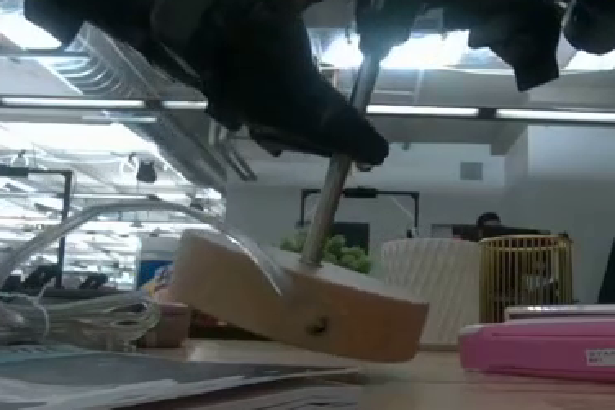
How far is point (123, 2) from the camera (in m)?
0.282
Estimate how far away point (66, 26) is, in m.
0.318
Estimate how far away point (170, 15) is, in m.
0.211
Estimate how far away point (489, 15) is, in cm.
36.1
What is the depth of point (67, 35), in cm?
32.3
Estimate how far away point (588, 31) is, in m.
0.428
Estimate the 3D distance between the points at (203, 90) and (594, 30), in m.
0.335
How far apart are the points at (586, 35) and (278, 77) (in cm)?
29.0
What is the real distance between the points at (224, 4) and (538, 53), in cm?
30.5
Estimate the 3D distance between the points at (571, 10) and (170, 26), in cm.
34.8
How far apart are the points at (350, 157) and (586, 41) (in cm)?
26.7
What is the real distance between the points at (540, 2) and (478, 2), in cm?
5.3
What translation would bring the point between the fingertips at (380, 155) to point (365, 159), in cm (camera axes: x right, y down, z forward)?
-0.8, 0.3, -0.6
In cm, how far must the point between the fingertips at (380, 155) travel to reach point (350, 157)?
1.8
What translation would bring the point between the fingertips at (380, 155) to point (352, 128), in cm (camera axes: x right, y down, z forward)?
-1.5, -1.2, -1.3
